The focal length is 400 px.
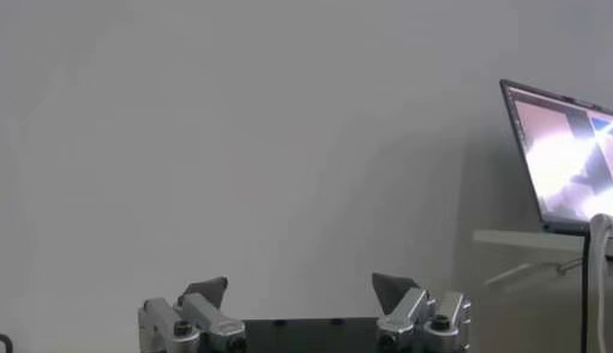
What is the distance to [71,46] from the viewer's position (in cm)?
51.8

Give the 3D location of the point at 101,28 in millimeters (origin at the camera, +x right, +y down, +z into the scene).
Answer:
(-278, -200, 533)

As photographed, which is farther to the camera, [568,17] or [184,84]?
[568,17]

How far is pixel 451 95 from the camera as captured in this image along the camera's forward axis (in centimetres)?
76.3

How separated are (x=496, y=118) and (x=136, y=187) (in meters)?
0.677

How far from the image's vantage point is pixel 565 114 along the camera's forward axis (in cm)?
70.6

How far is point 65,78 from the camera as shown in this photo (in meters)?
0.512

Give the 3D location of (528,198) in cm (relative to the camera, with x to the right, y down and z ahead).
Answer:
(44.8, 4.6, 81.1)

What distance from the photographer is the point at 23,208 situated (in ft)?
1.584

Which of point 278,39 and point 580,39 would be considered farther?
point 580,39

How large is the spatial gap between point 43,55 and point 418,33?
1.987ft

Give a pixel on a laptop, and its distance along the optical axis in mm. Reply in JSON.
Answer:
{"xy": [594, 151], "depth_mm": 699}

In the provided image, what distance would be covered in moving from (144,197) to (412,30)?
54.9cm

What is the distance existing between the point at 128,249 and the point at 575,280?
58.0 cm

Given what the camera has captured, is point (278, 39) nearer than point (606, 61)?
Yes

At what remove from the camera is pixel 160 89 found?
22.00 inches

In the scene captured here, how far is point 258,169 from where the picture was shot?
60.5 centimetres

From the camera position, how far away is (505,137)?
2.645ft
